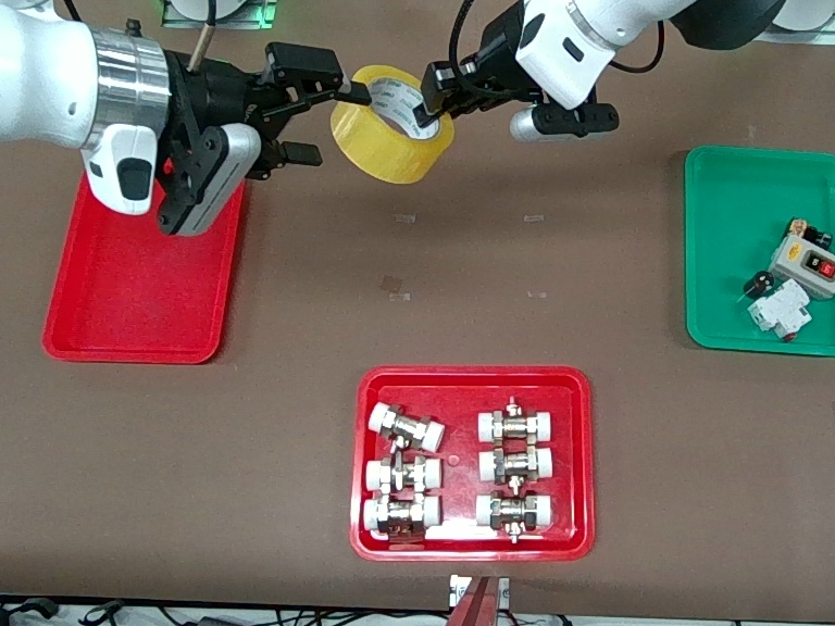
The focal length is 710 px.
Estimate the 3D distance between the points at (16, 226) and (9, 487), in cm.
41.0
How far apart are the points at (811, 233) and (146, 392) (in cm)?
104.1
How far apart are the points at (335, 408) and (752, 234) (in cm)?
70.6
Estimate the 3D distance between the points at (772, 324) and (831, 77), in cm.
48.0
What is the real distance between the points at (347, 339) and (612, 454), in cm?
43.2
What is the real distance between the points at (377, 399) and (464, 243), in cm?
27.8
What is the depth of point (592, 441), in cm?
101.3
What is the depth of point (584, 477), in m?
0.994
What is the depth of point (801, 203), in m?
1.151
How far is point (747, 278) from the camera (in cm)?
110.4
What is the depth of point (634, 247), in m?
1.133
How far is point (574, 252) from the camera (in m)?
1.128
